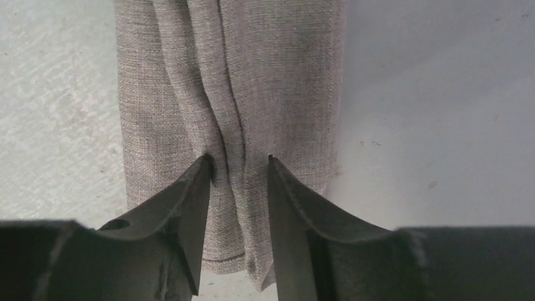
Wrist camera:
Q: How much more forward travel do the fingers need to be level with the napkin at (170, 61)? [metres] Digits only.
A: 0.022
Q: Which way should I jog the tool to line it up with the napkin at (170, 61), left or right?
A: left
